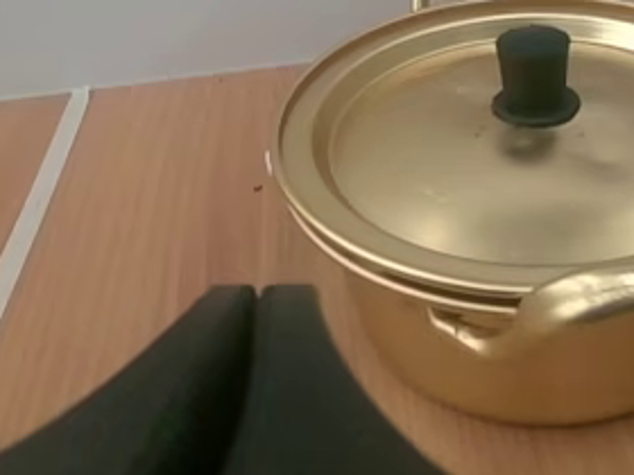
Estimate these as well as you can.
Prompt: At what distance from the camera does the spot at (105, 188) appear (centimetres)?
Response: 42.3 centimetres

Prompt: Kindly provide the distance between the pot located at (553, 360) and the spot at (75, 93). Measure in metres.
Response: 0.349 metres

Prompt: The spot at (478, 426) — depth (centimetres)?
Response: 28.3 centimetres

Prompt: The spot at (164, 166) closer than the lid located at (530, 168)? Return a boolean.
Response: false

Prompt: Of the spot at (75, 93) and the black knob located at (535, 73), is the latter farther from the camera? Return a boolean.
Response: false

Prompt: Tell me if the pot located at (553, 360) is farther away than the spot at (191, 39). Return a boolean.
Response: false

